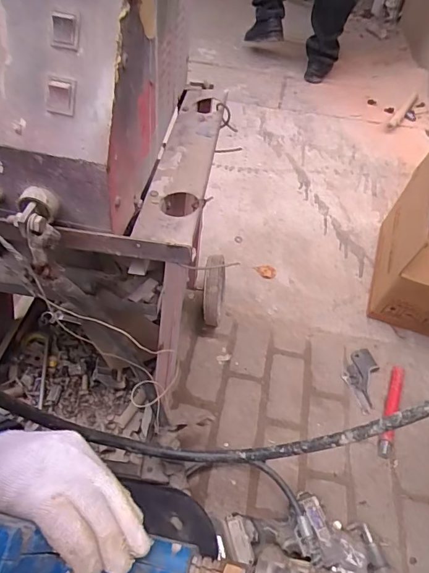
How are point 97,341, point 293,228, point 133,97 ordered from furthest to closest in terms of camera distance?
point 293,228, point 97,341, point 133,97

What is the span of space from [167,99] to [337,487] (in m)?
0.823

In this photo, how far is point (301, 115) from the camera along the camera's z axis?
1664 millimetres

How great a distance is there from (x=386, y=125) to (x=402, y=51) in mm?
843

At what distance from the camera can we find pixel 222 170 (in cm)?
149.0

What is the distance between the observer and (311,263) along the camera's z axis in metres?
1.314

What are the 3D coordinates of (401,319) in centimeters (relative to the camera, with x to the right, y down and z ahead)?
(50.6, 9.0, 116.0)

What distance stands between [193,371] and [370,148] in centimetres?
106.2

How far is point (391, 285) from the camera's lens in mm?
1071

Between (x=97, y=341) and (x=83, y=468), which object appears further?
(x=97, y=341)

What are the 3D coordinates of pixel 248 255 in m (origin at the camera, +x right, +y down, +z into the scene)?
(0.105, -0.096, 1.314)

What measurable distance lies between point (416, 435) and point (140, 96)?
3.103ft

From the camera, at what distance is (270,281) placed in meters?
1.267

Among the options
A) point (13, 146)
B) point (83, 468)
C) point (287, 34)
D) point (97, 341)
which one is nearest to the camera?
point (83, 468)

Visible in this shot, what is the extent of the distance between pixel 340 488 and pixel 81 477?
74.1 centimetres

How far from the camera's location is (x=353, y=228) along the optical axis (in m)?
1.380

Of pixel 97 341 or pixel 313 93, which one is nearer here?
pixel 97 341

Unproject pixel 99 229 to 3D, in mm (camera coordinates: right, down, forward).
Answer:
(-128, -64, 478)

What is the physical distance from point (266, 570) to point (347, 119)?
1.652 metres

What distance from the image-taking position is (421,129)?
1.609 m

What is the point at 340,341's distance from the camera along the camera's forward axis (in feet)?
3.813

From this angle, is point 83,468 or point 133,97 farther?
point 133,97

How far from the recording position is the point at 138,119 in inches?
19.34
